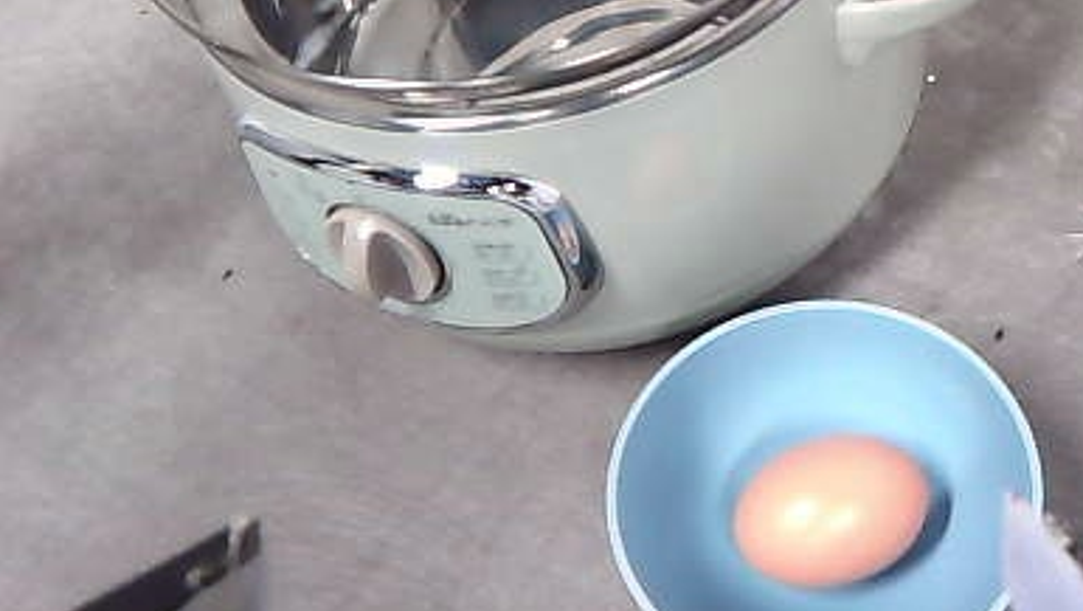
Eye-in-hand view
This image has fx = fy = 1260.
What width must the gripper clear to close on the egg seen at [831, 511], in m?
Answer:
0.06
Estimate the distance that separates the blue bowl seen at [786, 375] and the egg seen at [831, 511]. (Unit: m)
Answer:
0.05
